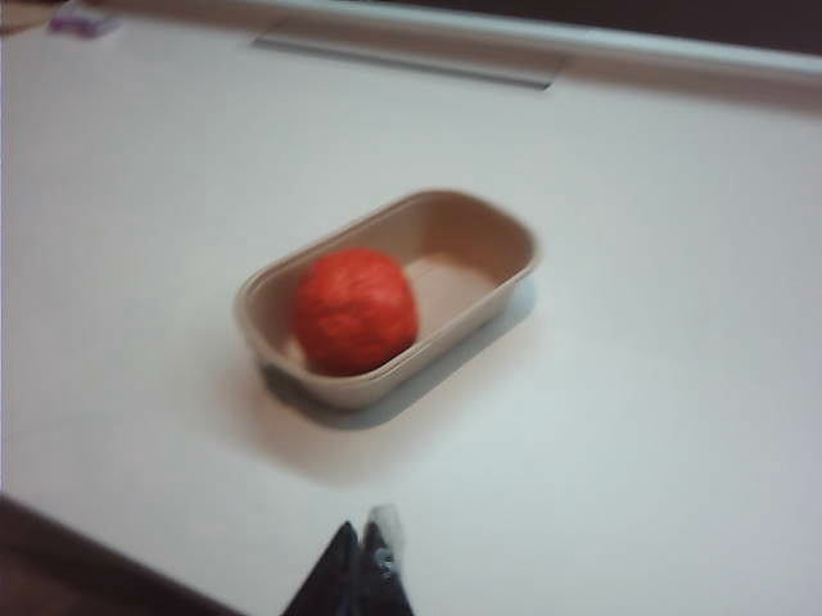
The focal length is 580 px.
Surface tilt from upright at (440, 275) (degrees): 90°
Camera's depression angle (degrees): 45°
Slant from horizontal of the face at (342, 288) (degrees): 14°
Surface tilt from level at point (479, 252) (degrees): 68°
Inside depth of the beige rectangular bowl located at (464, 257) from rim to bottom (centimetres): 4.6 centimetres
